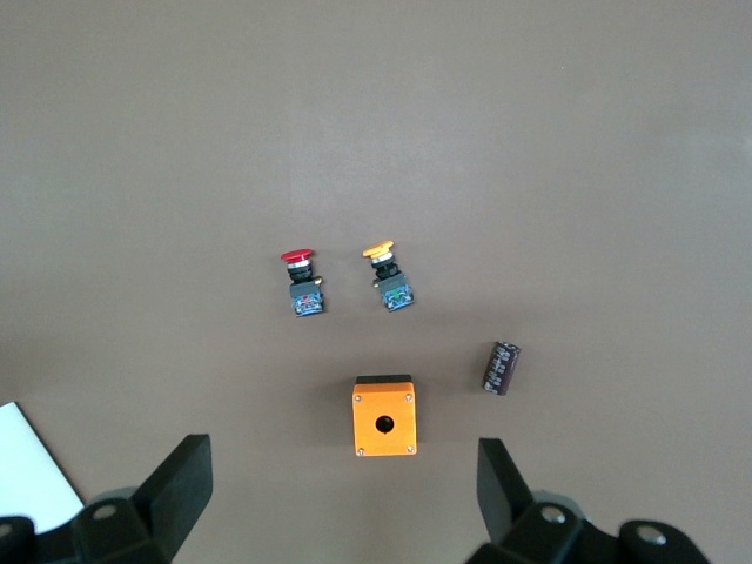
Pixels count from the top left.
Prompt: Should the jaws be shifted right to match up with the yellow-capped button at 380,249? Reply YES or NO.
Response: YES.

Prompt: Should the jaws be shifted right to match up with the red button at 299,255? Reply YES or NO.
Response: NO.

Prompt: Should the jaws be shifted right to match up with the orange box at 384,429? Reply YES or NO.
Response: YES.

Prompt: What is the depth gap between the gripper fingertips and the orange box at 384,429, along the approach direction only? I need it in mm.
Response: 361 mm.

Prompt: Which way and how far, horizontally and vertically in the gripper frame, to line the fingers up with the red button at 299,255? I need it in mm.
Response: Left 80 mm; up 49 mm.

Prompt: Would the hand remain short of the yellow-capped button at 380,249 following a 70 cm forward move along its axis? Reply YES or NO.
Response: NO.

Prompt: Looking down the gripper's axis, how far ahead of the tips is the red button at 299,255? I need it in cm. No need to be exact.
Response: 39 cm.

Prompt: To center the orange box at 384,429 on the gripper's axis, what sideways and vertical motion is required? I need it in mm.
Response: Right 21 mm; down 156 mm.

